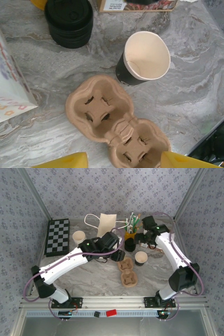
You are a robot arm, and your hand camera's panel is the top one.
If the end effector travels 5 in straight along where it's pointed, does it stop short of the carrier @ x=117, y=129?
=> yep
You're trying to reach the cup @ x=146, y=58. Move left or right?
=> right
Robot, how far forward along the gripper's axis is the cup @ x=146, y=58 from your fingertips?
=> roughly 274 mm
